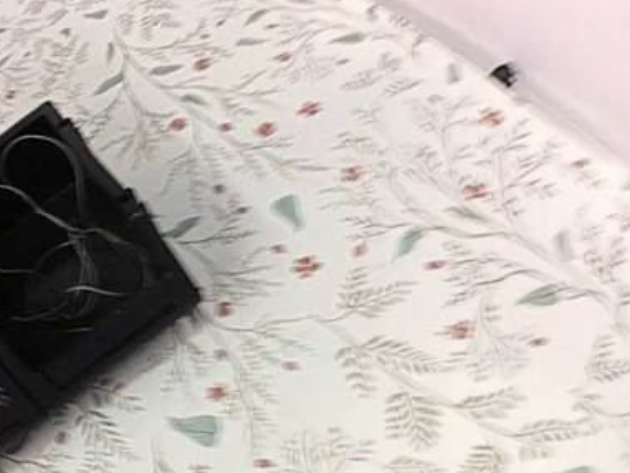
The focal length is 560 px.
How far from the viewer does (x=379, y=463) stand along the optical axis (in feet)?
0.983

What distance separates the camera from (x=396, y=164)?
40.8 centimetres

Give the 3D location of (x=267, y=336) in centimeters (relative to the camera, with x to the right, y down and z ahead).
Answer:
(-2.9, 6.2, 34.6)

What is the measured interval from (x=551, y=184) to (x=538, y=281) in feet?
0.269

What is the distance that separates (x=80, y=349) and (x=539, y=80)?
0.418 meters

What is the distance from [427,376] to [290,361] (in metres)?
0.083

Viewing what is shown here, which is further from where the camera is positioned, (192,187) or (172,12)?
(172,12)

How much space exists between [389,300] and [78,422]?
21.2 cm

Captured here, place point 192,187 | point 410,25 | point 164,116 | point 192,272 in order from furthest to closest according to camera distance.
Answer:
point 410,25
point 164,116
point 192,187
point 192,272

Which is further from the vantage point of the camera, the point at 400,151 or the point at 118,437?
the point at 400,151

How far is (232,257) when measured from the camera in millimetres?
377

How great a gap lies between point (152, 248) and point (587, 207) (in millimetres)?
298

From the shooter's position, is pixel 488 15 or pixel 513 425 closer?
pixel 513 425

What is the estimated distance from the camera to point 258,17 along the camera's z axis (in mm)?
516

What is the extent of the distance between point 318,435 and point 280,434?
0.022m

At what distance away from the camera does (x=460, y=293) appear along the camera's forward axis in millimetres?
351

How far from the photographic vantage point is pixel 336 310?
0.351m

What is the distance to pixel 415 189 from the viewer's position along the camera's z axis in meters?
0.396

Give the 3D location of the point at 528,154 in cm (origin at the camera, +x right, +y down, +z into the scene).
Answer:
(16.2, -6.1, 40.5)

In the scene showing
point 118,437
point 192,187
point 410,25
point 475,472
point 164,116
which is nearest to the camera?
point 475,472

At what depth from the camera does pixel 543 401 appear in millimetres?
310

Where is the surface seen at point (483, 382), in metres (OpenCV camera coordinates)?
(0.102, 0.086, 0.320)

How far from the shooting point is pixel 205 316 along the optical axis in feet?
1.166
